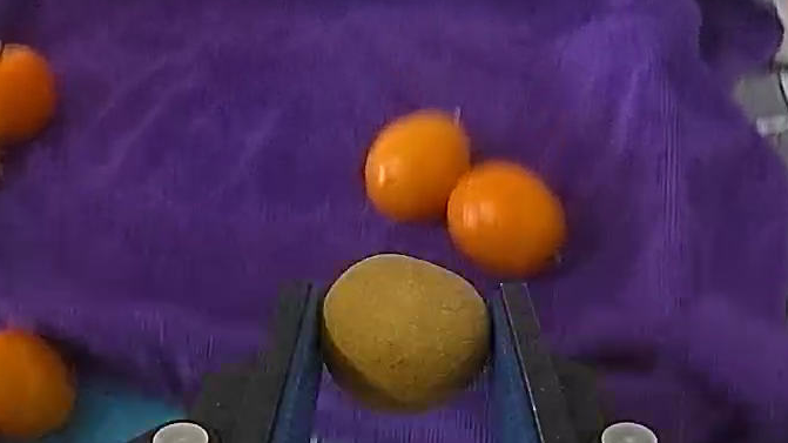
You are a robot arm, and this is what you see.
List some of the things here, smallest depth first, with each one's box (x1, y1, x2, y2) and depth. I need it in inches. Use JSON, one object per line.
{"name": "orange fruit", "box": [446, 161, 567, 278], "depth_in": 8.0}
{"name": "orange fruit", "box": [364, 110, 471, 222], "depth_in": 8.7}

